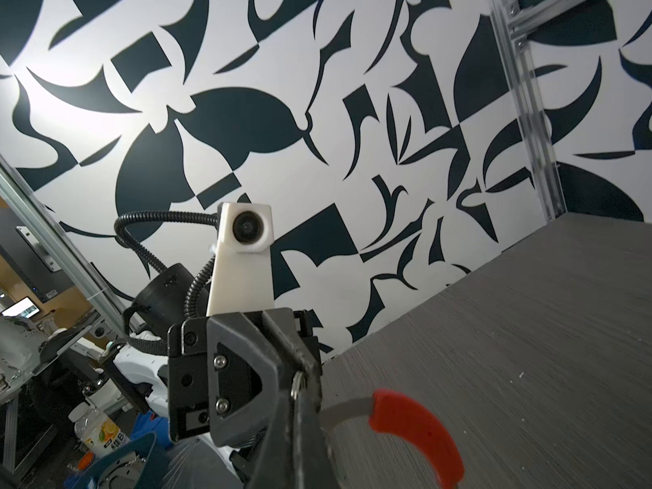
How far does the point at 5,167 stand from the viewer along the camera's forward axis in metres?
0.467

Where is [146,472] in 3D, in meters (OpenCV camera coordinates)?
(-0.381, 0.452, 0.532)

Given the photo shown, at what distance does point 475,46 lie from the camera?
63.8 cm

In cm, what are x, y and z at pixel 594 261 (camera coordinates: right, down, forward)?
(48.5, 2.9, 56.8)

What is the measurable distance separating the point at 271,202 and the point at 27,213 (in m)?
0.491

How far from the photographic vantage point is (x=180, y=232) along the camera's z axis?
1.896ft

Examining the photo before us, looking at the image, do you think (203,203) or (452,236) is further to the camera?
(452,236)

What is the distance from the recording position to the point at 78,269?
0.526 metres

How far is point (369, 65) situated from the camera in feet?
1.953

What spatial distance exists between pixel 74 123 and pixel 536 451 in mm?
886

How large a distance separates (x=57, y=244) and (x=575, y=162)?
1.125 metres

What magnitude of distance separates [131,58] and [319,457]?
67.8 centimetres

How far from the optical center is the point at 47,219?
19.83 inches

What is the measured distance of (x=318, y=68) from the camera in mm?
573

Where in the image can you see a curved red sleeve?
[415, 427]

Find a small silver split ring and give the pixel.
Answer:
(297, 386)

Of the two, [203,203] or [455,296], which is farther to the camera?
[455,296]

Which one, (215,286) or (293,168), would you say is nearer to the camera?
(215,286)

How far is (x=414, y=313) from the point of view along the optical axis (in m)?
0.660
